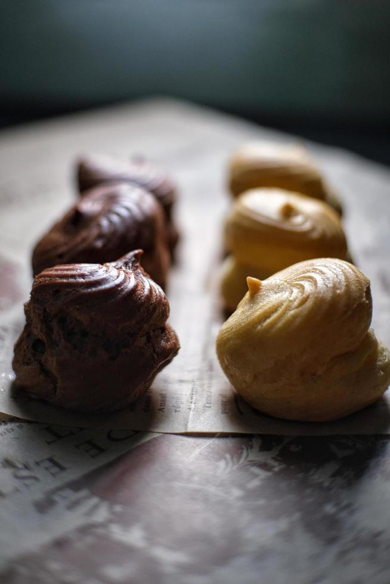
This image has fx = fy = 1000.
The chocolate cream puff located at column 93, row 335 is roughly 5.1 cm across.
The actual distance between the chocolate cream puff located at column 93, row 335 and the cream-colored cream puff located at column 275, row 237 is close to 9.4 cm.
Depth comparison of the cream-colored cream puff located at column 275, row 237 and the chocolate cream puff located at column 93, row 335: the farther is the cream-colored cream puff.
